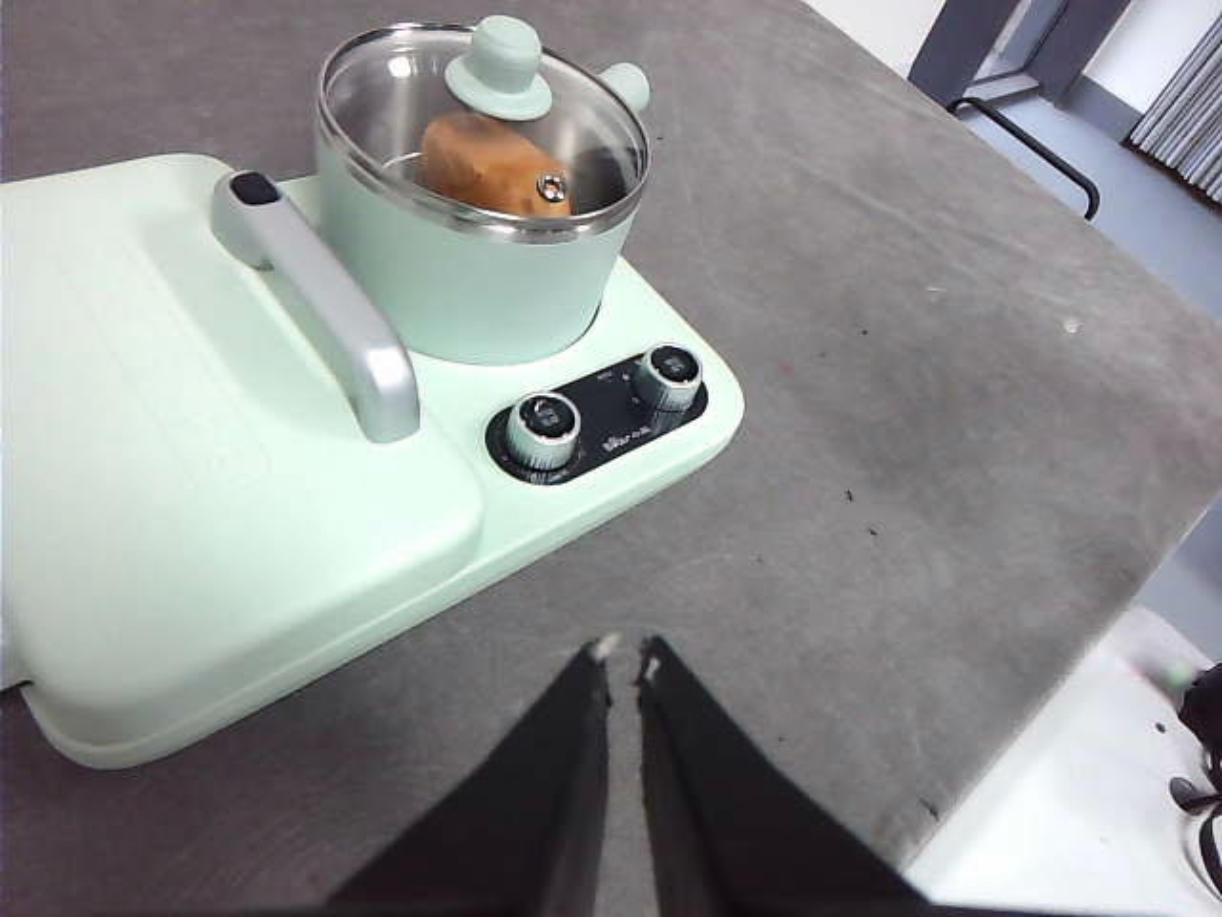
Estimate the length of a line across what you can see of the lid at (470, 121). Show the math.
Physical size ≈ 15.6 cm
Opposite edges: (319, 102), (645, 143)
Size in pixels = √((645 − 319)² + (143 − 102)²) = 329 px
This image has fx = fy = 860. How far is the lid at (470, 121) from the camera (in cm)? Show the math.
Distance from the camera = focal length × physical size ÷ size in pixels = 860 × 15.6 ÷ 329 = 40.8 cm
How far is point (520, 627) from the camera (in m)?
0.41
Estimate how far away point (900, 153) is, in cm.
82.9
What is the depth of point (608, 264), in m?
0.44
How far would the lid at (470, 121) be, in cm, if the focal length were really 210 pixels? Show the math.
Distance from the camera = focal length × physical size ÷ size in pixels = 210 × 15.6 ÷ 329 = 10.0 cm
